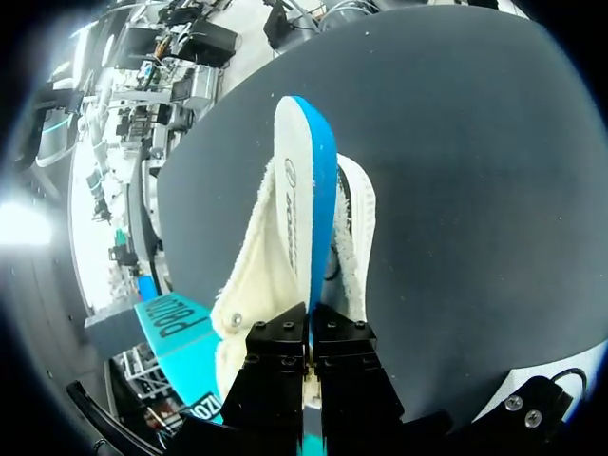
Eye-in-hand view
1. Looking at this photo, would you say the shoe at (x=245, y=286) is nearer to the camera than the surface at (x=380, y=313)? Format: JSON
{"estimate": true}
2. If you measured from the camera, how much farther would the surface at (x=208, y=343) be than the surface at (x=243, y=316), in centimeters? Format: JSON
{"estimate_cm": 15}
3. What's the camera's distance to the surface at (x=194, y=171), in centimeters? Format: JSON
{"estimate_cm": 31}
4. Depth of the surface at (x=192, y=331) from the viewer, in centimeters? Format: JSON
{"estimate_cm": 27}
